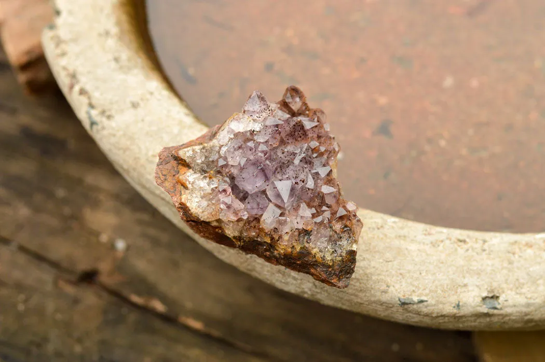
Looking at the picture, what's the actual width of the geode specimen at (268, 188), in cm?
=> Approximately 4.6 centimetres
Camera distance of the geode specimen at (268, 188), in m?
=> Approximately 0.176 metres
